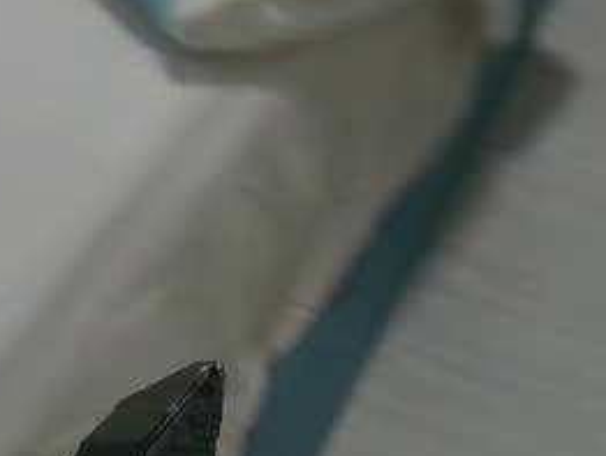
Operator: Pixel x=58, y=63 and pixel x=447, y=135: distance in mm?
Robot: around 401 mm
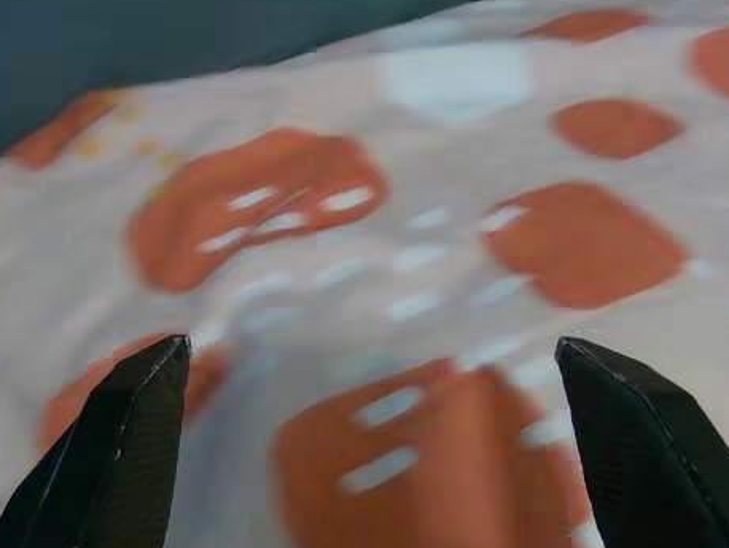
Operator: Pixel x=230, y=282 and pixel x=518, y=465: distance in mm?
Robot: around 93 mm
